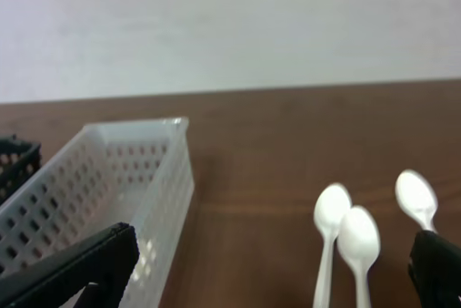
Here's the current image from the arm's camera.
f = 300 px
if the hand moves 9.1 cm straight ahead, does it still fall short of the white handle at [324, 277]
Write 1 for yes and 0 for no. 1
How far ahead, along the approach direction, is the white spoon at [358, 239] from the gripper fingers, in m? about 0.14 m
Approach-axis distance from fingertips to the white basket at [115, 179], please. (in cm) about 23 cm
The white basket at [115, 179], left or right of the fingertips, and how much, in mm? left 192 mm
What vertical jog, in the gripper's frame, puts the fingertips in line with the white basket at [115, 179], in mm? down 118 mm
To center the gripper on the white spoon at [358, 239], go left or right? right
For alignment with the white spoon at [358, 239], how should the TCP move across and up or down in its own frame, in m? right 0.08 m / down 0.12 m
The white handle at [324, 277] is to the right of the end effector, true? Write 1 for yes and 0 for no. 1
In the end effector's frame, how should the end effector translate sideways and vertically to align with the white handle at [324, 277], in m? right 0.05 m / down 0.14 m
